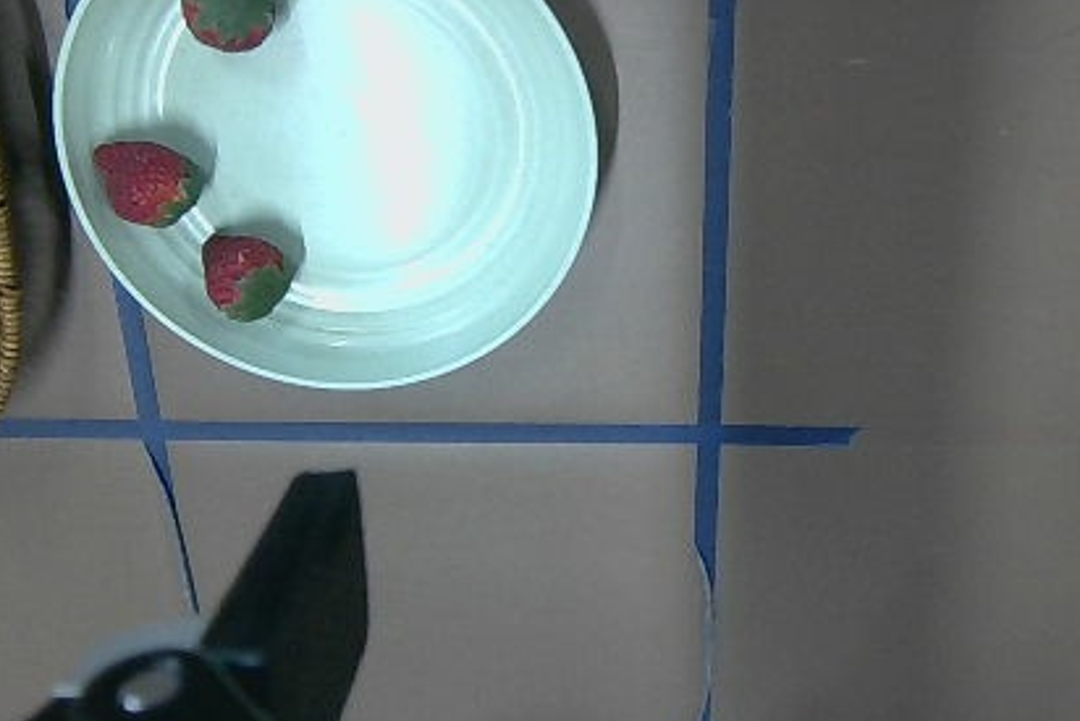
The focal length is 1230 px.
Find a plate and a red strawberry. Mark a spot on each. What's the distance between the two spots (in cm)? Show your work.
Plate: at (405, 137), depth ~ 46.3 cm
Red strawberry: at (150, 179), depth ~ 44.6 cm
Gap in the image plane ~ 9.1 cm
Depth gap = 46.3 - 44.6 = 1.7 cm
Distance = sqrt(gap in the image plane**2 + depth gap**2) = sqrt(9.1**2 + 1.7**2) = 9.3 cm
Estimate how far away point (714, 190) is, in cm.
47.4
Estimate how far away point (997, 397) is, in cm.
50.6
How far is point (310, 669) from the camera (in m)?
0.123
